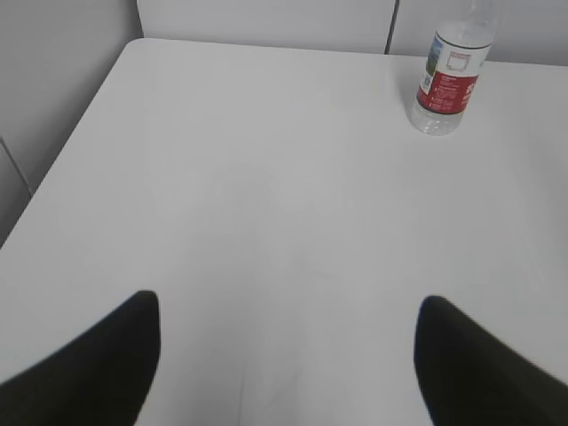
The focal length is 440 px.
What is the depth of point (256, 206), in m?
0.437
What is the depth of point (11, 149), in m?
0.470
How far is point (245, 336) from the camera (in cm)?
34.0
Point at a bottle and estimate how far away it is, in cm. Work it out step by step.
Position in the image: (462, 43)
Opposite edges: (430, 53), (479, 73)
Size in the image = √((479 − 430)² + (73 − 53)²) = 53 px
True size ≈ 5.6 cm
Distance from the camera = focal length × true size / size in the image = 440 × 5.6 / 53 = 46.5 cm
